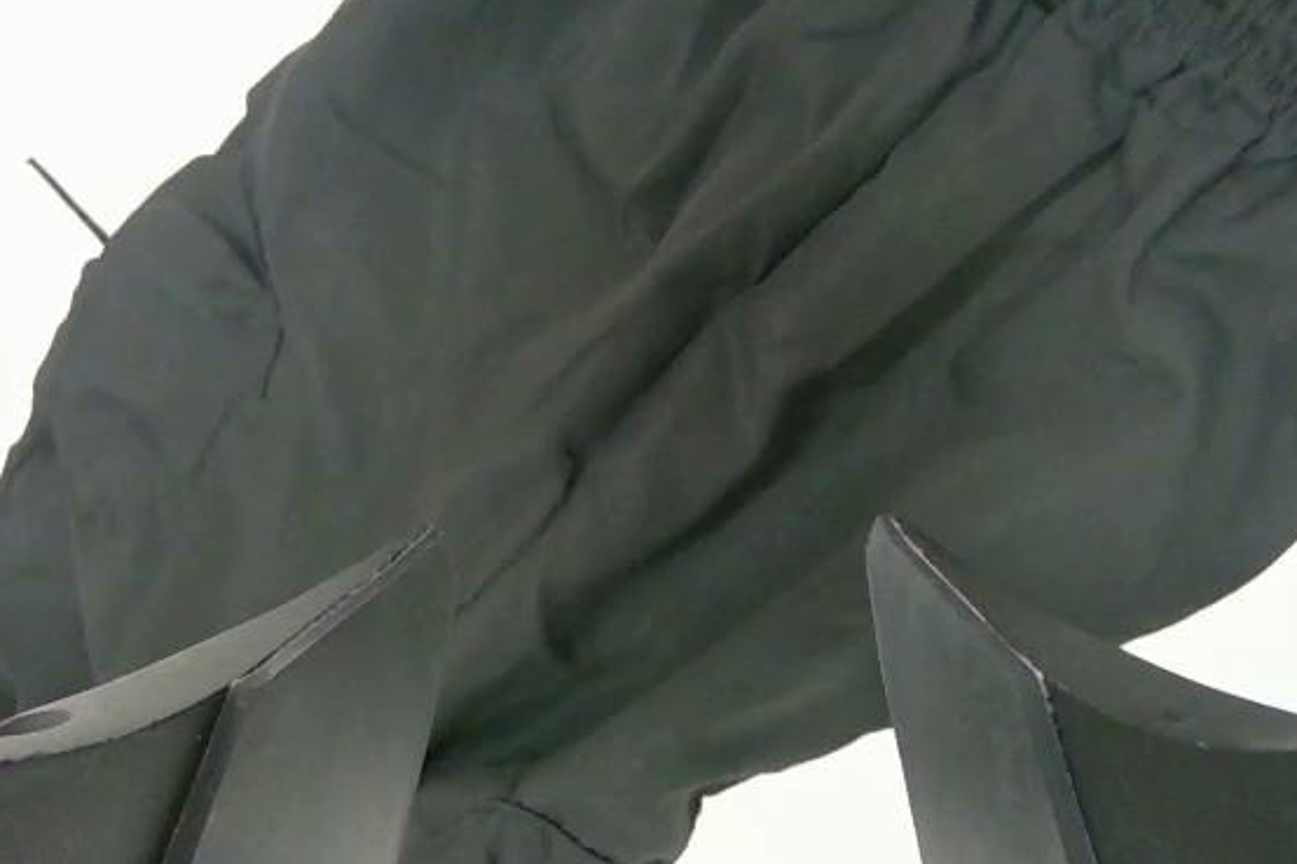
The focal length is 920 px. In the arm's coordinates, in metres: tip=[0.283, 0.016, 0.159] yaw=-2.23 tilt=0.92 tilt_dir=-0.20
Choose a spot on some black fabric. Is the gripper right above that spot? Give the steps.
Black fabric: at (705, 211)
Where the gripper would land: (894, 450)
Offset right in the picture ~ -0.053 m
Offset up in the picture ~ 0.067 m
Picture right, in the arm's axes = (cos(yaw), sin(yaw)) = (cos(-2.23), sin(-2.23)) = (-0.612, -0.790)
Picture up, in the arm's axes = (-sin(yaw), cos(yaw)) = (0.790, -0.612)
Move = offset right * picture right + offset up * picture up = -0.053 * (-0.612, -0.790) + 0.067 * (0.790, -0.612) = (0.085, 0.001) m
Goal = tip + move = (0.283, 0.016) + (0.085, 0.001) = (0.368, 0.017) m
Distance to move = sqrt(0.085**2 + 0.001**2) = 0.085 m
Lined up (within 0.02 m)? 0.085 >= 0.02, so no
